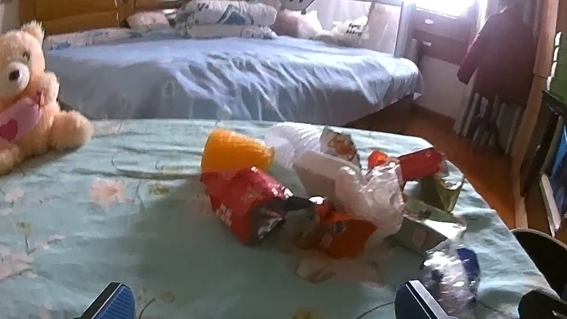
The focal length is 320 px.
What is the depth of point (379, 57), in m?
1.490
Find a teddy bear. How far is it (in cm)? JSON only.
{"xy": [14, 96], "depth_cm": 32.0}
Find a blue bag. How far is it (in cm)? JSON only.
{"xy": [455, 274], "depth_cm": 19.4}
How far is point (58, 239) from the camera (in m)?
0.257
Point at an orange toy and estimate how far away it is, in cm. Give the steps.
Pixel: (233, 150)
Endpoints: (202, 152), (271, 147)
Size in the image = √((271 − 202)² + (152 − 147)²) = 69 px
Actual size ≈ 7.6 cm
Distance = focal length × actual size / size in the image = 320 × 7.6 / 69 = 35.2 cm
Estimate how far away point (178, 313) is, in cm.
20.9
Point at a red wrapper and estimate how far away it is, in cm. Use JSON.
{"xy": [246, 200], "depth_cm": 27.3}
